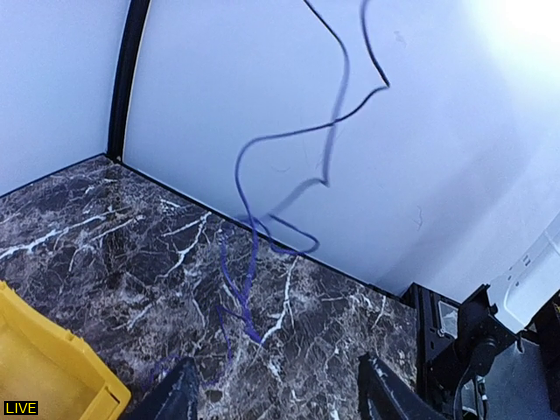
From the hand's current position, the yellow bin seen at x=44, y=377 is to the left.
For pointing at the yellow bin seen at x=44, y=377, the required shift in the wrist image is down.
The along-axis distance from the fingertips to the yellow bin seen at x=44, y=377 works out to 54 mm.
